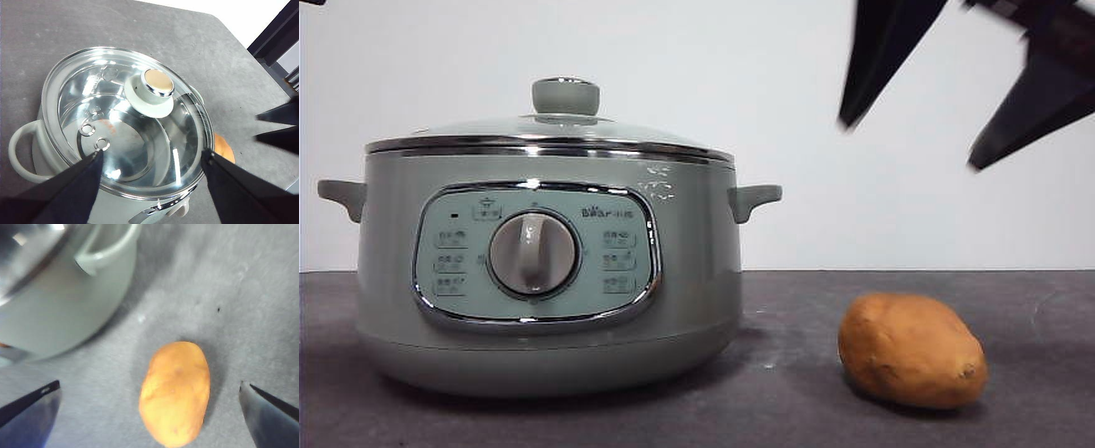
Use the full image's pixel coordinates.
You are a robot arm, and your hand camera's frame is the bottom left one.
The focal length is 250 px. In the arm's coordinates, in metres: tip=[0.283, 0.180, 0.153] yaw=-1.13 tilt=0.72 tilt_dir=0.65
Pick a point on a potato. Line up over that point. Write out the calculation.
Potato: pixel (175, 393)
Spot straight below the gripper: (167, 400)
Gap right in the picture ≈ 0.007 m
Gap up in the picture ≈ 0.006 m
Picture right, in the arm's axes = (cos(yaw), sin(yaw)) = (cos(-1.13), sin(-1.13)) = (0.427, -0.904)
Picture up, in the arm's axes = (-sin(yaw), cos(yaw)) = (0.904, 0.427)
Move = gap right × picture right + gap up × picture up = 0.007 × (0.427, -0.904) + 0.006 × (0.904, 0.427) = (0.008, -0.004) m
New position = tip + move = (0.283, 0.180) + (0.008, -0.004) = (0.291, 0.176) m
Length of the move = √(0.008² + (-0.004)²) = 0.009 m
Lined up to begin with (within 0.02 m)? 0.009 < 0.02, so yes
